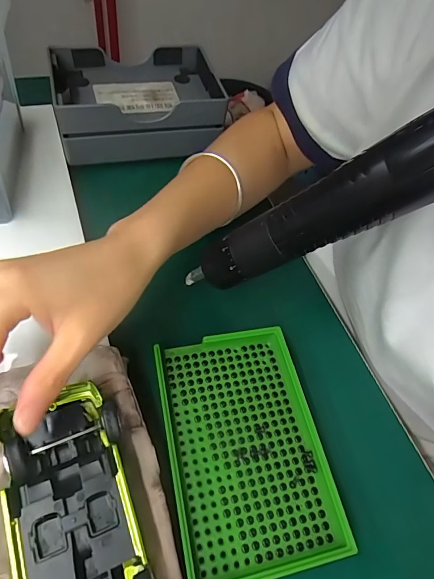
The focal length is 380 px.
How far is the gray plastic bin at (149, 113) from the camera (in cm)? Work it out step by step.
Opposite edges: (52, 102), (227, 102)
Actual size ≈ 17.6 cm
Size in pixels = 227 − 52 = 175 px
Distance from the camera = focal length × actual size ÷ size in pixels = 380 × 17.6 ÷ 175 = 38.2 cm
